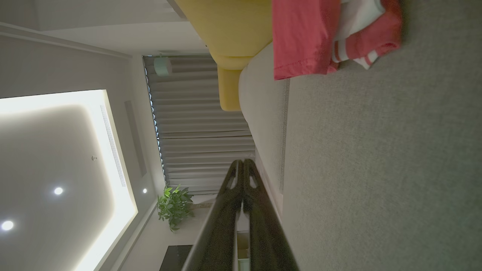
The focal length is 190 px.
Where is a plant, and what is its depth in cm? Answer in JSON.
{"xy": [174, 202], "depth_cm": 341.2}
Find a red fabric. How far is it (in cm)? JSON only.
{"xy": [305, 18], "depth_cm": 18.0}
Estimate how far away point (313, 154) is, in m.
0.244
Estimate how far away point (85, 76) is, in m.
2.329
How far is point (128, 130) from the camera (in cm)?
332.8
